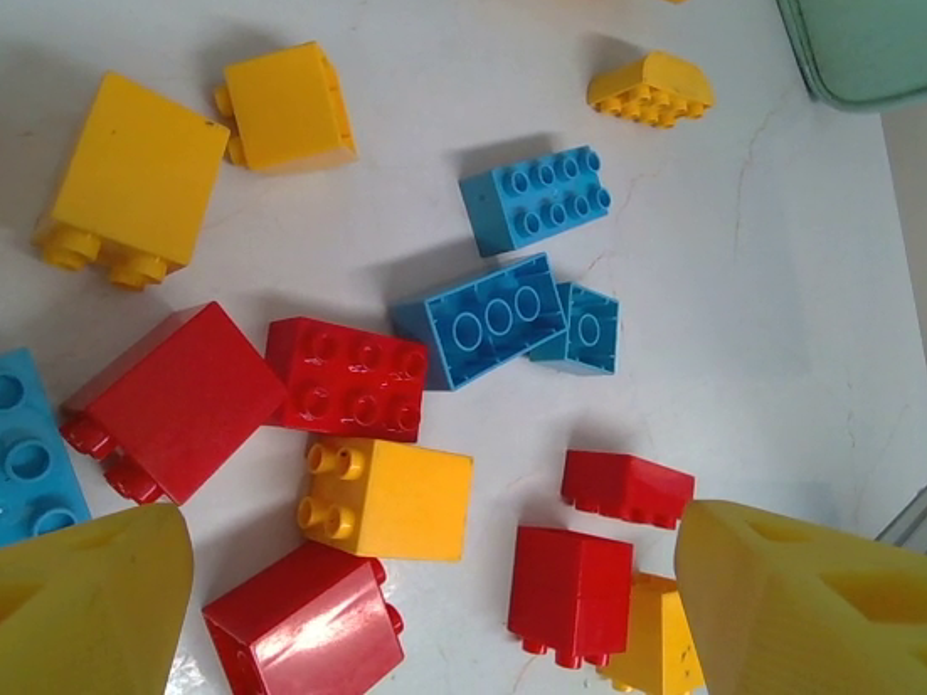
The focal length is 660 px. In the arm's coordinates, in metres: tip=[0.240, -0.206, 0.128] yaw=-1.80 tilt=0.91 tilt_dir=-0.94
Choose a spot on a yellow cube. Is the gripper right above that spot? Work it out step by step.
Yellow cube: pixel (384, 500)
Going straight down, the gripper lands at: (212, 492)
Offset right in the image ≈ 0.049 m
Offset up in the image ≈ -0.006 m
Image right, in the arm's axes = (cos(yaw), sin(yaw)) = (cos(-1.80), sin(-1.80)) = (-0.227, -0.974)
Image up, in the arm's axes = (-sin(yaw), cos(yaw)) = (0.974, -0.227)
Move = offset right × image right + offset up × image up = 0.049 × (-0.227, -0.974) + (-0.006) × (0.974, -0.227) = (-0.017, -0.046) m
Goal = tip + move = (0.240, -0.206) + (-0.017, -0.046) = (0.223, -0.252) m
Distance to move = √((-0.017)² + (-0.046)²) = 0.049 m
Lined up (within 0.02 m)? 0.049 ≥ 0.02, so no
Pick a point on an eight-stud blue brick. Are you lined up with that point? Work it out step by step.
Eight-stud blue brick: pixel (500, 315)
Going straight down, the gripper lands at: (212, 492)
Offset right in the image ≈ 0.108 m
Offset up in the image ≈ 0.053 m
Image right, in the arm's axes = (cos(yaw), sin(yaw)) = (cos(-1.80), sin(-1.80)) = (-0.227, -0.974)
Image up, in the arm's axes = (-sin(yaw), cos(yaw)) = (0.974, -0.227)
Move = offset right × image right + offset up × image up = 0.108 × (-0.227, -0.974) + 0.053 × (0.974, -0.227) = (0.027, -0.117) m
Goal = tip + move = (0.240, -0.206) + (0.027, -0.117) = (0.267, -0.323) m
Distance to move = √(0.027² + (-0.117)²) = 0.120 m
Lined up (within 0.02 m)? 0.120 ≥ 0.02, so no
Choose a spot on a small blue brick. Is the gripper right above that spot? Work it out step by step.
Small blue brick: pixel (524, 202)
Going straight down, the gripper lands at: (212, 492)
Offset right in the image ≈ 0.121 m
Offset up in the image ≈ 0.098 m
Image right, in the arm's axes = (cos(yaw), sin(yaw)) = (cos(-1.80), sin(-1.80)) = (-0.227, -0.974)
Image up, in the arm's axes = (-sin(yaw), cos(yaw)) = (0.974, -0.227)
Move = offset right × image right + offset up × image up = 0.121 × (-0.227, -0.974) + 0.098 × (0.974, -0.227) = (0.068, -0.140) m
Goal = tip + move = (0.240, -0.206) + (0.068, -0.140) = (0.308, -0.346) m
Distance to move = √(0.068² + (-0.140)²) = 0.156 m
Lined up (within 0.02 m)? 0.156 ≥ 0.02, so no
